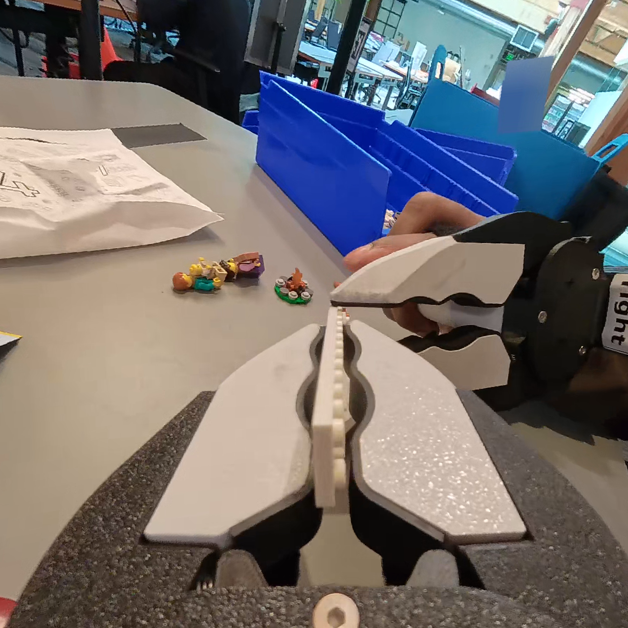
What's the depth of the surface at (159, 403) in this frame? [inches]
8.2
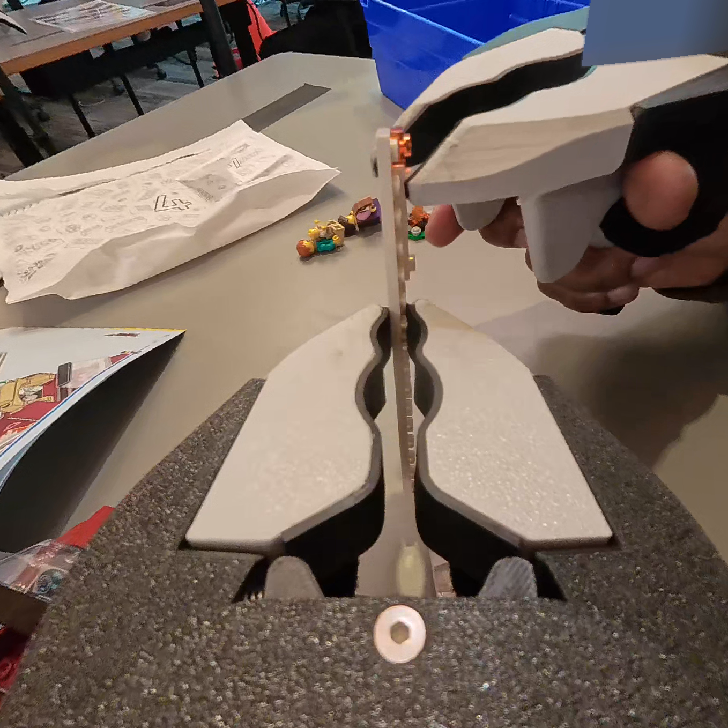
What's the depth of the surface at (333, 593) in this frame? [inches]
7.1
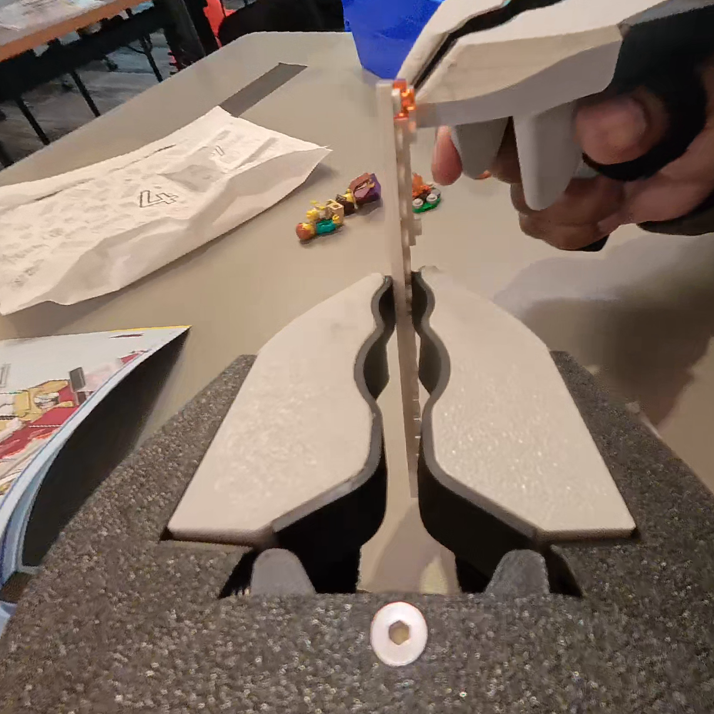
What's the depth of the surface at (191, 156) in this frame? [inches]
17.2
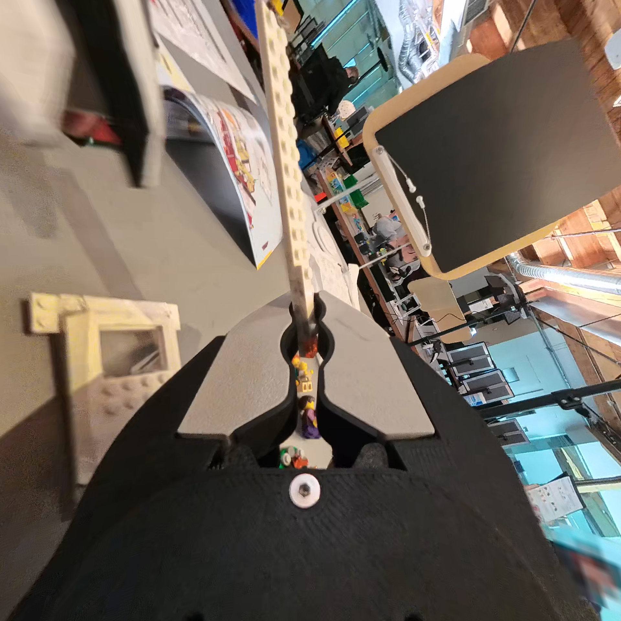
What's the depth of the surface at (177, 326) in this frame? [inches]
6.2
